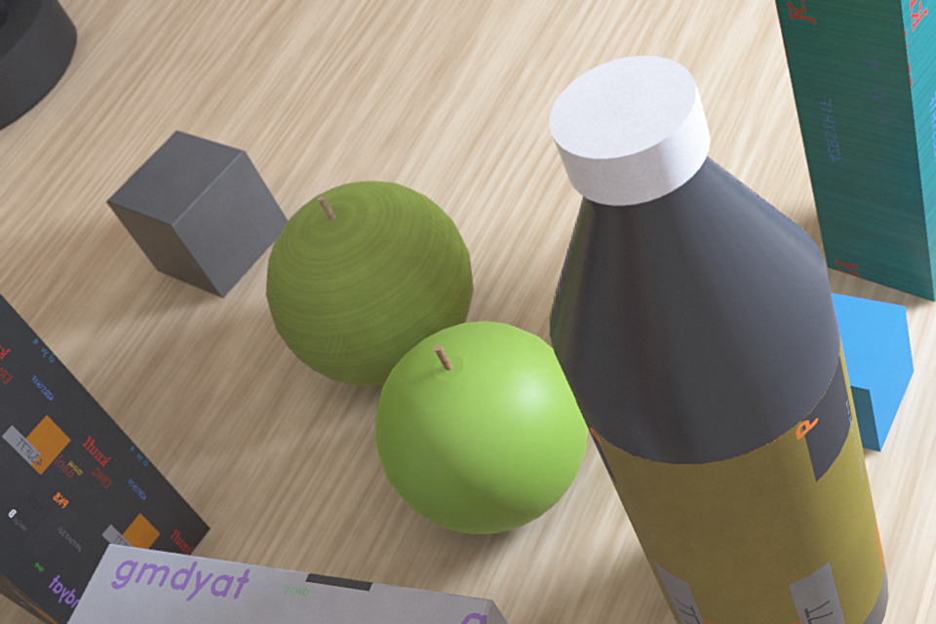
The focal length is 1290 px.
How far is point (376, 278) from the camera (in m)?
0.454
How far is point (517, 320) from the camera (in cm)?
50.5
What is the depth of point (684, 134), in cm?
25.0
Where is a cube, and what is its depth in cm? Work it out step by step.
Location: (199, 212)
Edges: (148, 158), (254, 263)
Apparent size = √((254 − 148)² + (263 − 158)²) = 149 px
Real size ≈ 6.6 cm
Depth = focal length × real size ÷ apparent size = 1290 × 6.6 ÷ 149 = 57.1 cm
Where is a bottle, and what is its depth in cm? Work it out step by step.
Location: (709, 365)
Edges: (566, 378), (836, 324)
Apparent size = √((836 − 566)² + (378 − 324)²) = 275 px
Real size ≈ 6.2 cm
Depth = focal length × real size ÷ apparent size = 1290 × 6.2 ÷ 275 = 29.1 cm
